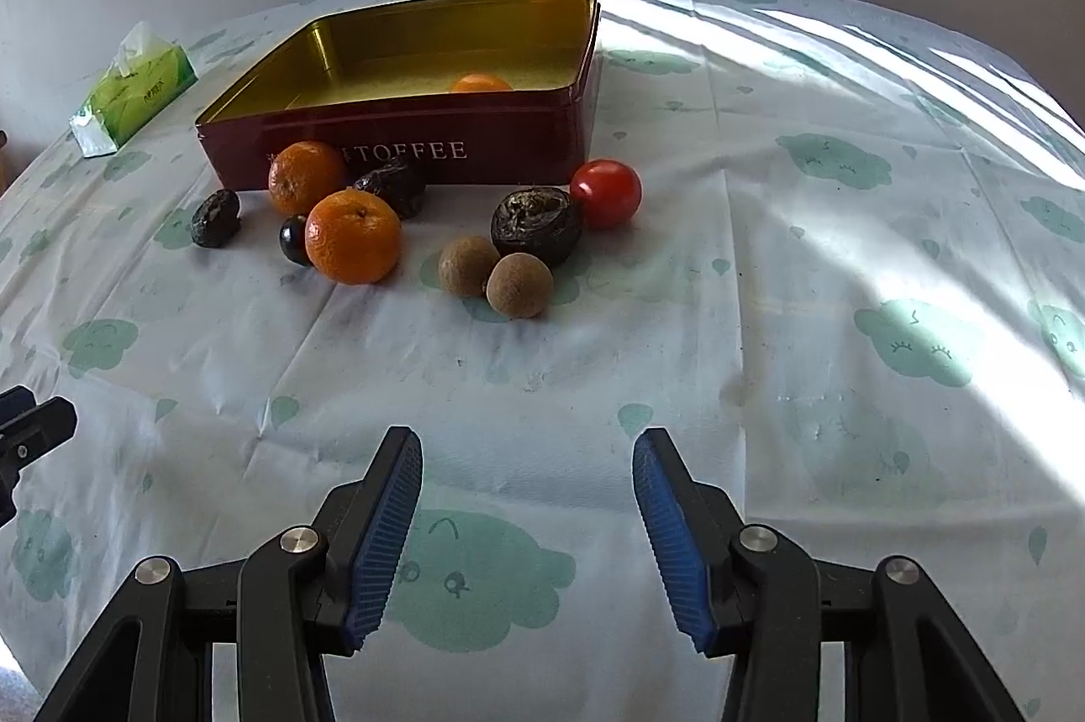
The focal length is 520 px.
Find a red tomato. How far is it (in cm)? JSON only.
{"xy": [607, 194], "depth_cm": 20.9}
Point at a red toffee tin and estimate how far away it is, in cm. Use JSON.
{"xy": [513, 133], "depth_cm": 22.9}
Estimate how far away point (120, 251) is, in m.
0.27
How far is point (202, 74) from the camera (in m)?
0.48
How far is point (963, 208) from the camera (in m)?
0.21
